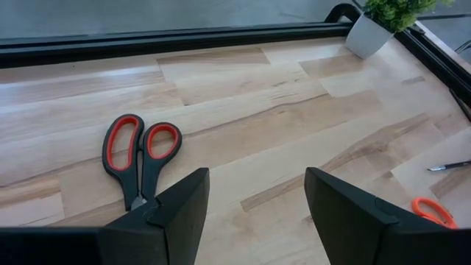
Prompt: From the camera's view, compared with the red-handled scissors seen at column 125, row 174, is the red scissors seen at column 445, row 216 right or left?
Response: right

Prompt: If the gripper has to reach the red scissors seen at column 445, row 216, which way should it move vertically in the image, up or down?
Response: down

Prompt: To head to the red scissors seen at column 445, row 216, should the red-handled scissors seen at column 125, row 174 move down or up in the image?
Response: down

